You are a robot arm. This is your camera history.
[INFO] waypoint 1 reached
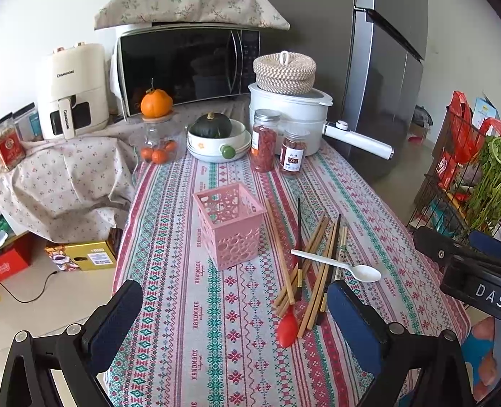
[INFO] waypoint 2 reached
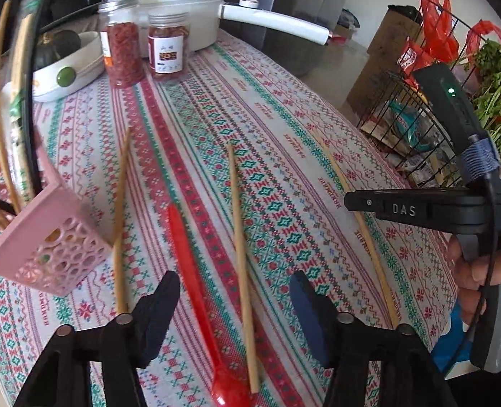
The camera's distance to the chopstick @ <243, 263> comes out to 17.0 cm.
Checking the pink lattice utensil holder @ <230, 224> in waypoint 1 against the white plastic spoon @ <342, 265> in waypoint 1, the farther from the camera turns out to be the white plastic spoon.
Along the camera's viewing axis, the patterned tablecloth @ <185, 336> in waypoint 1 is 23.5 cm out.
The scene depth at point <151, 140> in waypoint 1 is 50.9 cm.
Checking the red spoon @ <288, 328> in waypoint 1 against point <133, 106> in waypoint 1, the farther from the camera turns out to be point <133, 106> in waypoint 1.
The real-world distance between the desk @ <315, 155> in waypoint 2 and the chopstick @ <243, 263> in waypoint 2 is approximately 16.1 cm.
